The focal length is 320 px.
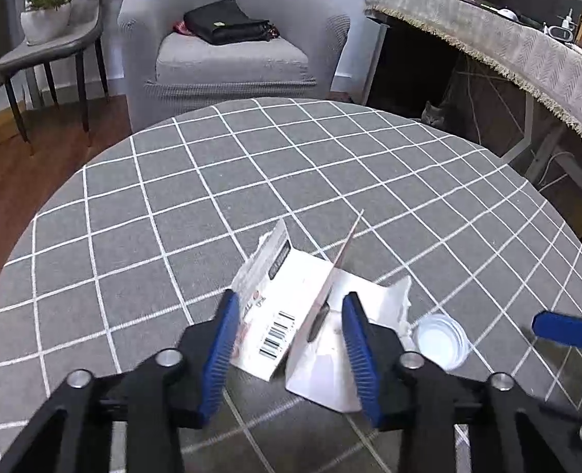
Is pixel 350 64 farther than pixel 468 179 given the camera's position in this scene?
Yes

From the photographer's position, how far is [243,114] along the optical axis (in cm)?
26.5

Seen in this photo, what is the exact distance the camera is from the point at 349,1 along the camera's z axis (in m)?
1.23

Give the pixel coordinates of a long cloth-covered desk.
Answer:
[550,64]

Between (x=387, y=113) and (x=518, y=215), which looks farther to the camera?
(x=387, y=113)

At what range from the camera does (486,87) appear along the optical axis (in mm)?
1163

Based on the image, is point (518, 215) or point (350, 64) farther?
point (350, 64)

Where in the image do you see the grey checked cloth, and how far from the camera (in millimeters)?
(241, 166), 218 millimeters

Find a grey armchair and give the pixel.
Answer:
(231,38)

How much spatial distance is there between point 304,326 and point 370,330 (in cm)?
4.8

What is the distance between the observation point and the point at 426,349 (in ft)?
0.46

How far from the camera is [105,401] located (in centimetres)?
6.4

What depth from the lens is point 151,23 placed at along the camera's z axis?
0.66m

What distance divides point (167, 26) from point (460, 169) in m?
1.14

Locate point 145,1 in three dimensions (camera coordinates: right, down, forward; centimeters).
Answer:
(-41.2, -65.3, 63.5)

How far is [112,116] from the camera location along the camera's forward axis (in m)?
1.18

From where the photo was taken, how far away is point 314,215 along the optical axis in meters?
0.20

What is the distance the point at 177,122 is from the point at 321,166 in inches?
5.08

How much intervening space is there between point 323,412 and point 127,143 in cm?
22.6

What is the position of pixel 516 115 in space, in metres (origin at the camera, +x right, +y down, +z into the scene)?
(0.976, -0.502, 1.029)
